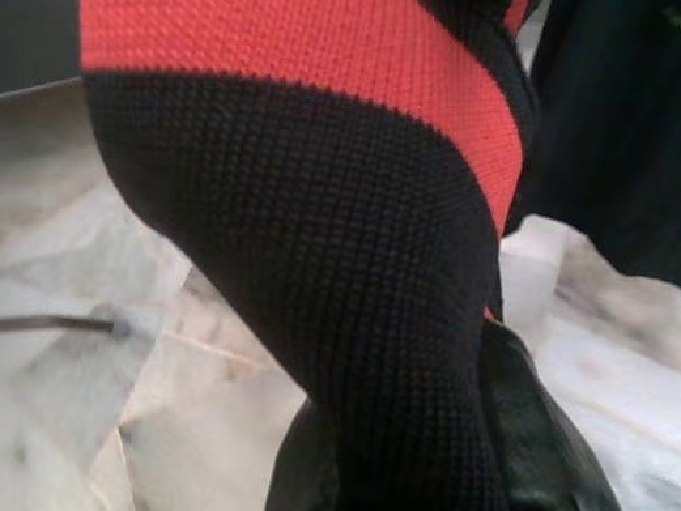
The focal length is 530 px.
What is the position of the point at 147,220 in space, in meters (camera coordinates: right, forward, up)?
(-0.025, 0.071, 0.004)

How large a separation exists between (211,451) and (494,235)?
0.775 meters

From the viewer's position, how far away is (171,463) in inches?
29.81

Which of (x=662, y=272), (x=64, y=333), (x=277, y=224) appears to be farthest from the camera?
(x=64, y=333)

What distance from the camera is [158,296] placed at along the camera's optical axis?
93.4cm

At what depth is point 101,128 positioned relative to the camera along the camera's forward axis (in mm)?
67

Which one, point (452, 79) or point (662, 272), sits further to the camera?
point (662, 272)

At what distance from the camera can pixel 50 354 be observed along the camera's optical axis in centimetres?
88.2

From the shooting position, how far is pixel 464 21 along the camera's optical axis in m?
0.068

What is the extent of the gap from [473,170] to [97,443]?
0.860 m

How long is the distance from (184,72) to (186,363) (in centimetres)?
84.6

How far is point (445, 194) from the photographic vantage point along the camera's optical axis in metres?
0.062

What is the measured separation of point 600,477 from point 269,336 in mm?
44

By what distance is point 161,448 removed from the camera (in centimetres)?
77.1

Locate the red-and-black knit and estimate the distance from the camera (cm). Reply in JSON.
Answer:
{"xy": [340, 224], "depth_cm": 5.5}

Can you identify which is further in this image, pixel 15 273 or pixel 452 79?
pixel 15 273

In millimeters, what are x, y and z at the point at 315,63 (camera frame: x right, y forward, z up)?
(-3, 59, 21)

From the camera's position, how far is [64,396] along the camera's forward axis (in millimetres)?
835
